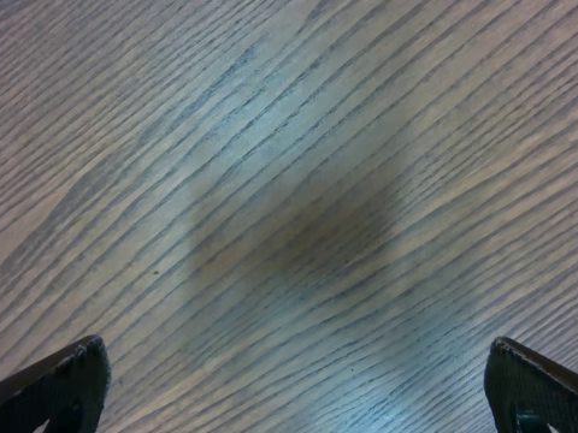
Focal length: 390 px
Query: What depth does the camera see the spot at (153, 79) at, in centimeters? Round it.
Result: 20
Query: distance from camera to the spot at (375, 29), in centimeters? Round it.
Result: 19
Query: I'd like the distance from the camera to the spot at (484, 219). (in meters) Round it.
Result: 0.20
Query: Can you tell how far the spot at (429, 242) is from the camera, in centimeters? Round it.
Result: 20
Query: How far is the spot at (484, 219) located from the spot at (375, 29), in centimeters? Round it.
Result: 11
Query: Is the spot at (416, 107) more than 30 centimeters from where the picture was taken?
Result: nope
